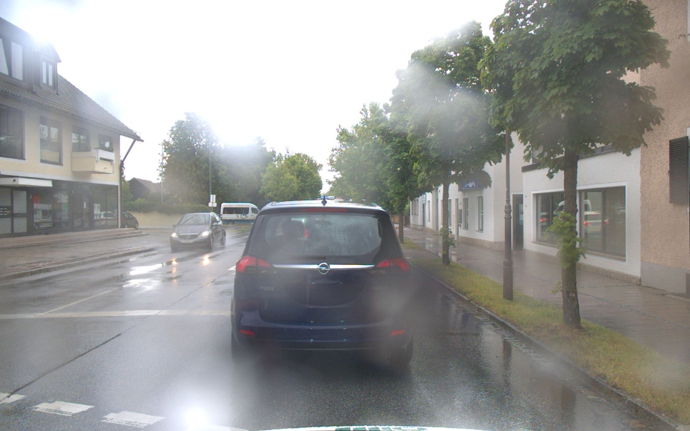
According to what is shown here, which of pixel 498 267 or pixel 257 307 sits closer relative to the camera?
pixel 257 307

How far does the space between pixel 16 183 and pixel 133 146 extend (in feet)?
44.2

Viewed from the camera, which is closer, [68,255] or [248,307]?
[248,307]

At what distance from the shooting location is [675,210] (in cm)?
1082

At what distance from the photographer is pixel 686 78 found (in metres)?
10.5

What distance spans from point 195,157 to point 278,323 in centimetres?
5416

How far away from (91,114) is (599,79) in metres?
32.7

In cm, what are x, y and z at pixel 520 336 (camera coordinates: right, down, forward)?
(218, 152, 745)

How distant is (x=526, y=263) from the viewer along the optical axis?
17.4m

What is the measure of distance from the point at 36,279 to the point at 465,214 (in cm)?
2264

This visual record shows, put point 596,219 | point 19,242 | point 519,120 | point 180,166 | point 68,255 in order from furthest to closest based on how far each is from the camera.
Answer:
point 180,166 > point 596,219 > point 19,242 > point 68,255 > point 519,120

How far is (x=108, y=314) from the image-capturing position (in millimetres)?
9020

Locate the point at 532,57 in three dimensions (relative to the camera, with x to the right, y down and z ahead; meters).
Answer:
(2.15, -1.74, 6.84)

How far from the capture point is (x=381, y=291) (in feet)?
17.0

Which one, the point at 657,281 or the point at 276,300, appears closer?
the point at 276,300

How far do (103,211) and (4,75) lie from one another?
12.7m

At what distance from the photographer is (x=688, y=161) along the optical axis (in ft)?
33.8

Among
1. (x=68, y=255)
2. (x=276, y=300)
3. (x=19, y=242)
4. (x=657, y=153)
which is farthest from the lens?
(x=19, y=242)

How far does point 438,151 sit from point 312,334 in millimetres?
10563

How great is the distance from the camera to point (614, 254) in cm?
1342

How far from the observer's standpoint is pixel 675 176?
35.4 ft

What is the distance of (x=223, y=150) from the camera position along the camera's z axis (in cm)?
5805

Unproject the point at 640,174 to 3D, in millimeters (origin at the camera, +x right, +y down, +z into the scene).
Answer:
(6107, -760, 12206)
